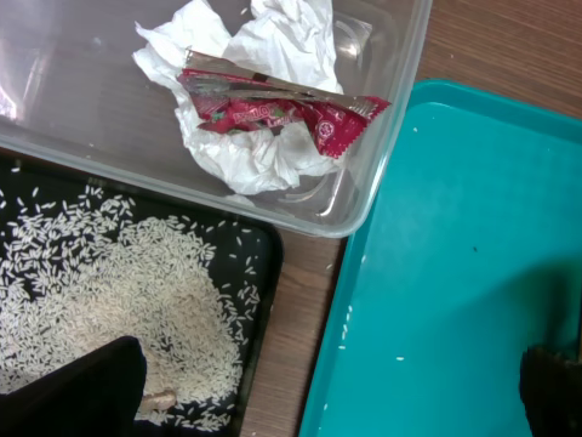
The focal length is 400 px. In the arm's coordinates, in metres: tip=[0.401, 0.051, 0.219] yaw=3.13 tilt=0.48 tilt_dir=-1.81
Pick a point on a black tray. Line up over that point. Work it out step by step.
Black tray: pixel (60, 182)
Where the gripper would land: (300, 265)
Offset right in the image ≈ -0.182 m
Offset up in the image ≈ 0.062 m
Image right, in the arm's axes = (cos(yaw), sin(yaw)) = (cos(3.13), sin(3.13)) = (-1.000, 0.012)
Image up, in the arm's axes = (-sin(yaw), cos(yaw)) = (-0.012, -1.000)
Move = offset right × image right + offset up × image up = -0.182 × (-1.000, 0.012) + 0.062 × (-0.012, -1.000) = (0.181, -0.064) m
Target = tip + move = (0.401, 0.051) + (0.181, -0.064) = (0.582, -0.013) m
Distance to move = √(0.181² + (-0.064)²) = 0.192 m
Already lined up (within 0.02 m)? 0.192 ≥ 0.02, so no
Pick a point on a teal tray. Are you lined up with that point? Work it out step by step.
Teal tray: pixel (458, 290)
Where the gripper would land: (300, 265)
Offset right in the image ≈ 0.132 m
Offset up in the image ≈ -0.020 m
Image right, in the arm's axes = (cos(yaw), sin(yaw)) = (cos(3.13), sin(3.13)) = (-1.000, 0.012)
Image up, in the arm's axes = (-sin(yaw), cos(yaw)) = (-0.012, -1.000)
Move = offset right × image right + offset up × image up = 0.132 × (-1.000, 0.012) + (-0.020) × (-0.012, -1.000) = (-0.132, 0.022) m
Target = tip + move = (0.401, 0.051) + (-0.132, 0.022) = (0.269, 0.073) m
Distance to move = √((-0.132)² + 0.022²) = 0.134 m
Lined up (within 0.02 m)? 0.134 ≥ 0.02, so no
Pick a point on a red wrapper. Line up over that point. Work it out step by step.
Red wrapper: pixel (243, 103)
Where the gripper would land: (300, 265)
Offset right in the image ≈ -0.040 m
Offset up in the image ≈ 0.112 m
Image right, in the arm's axes = (cos(yaw), sin(yaw)) = (cos(3.13), sin(3.13)) = (-1.000, 0.012)
Image up, in the arm's axes = (-sin(yaw), cos(yaw)) = (-0.012, -1.000)
Move = offset right × image right + offset up × image up = -0.040 × (-1.000, 0.012) + 0.112 × (-0.012, -1.000) = (0.039, -0.112) m
Target = tip + move = (0.401, 0.051) + (0.039, -0.112) = (0.440, -0.061) m
Distance to move = √(0.039² + (-0.112)²) = 0.119 m
Already lined up (within 0.02 m)? 0.119 ≥ 0.02, so no
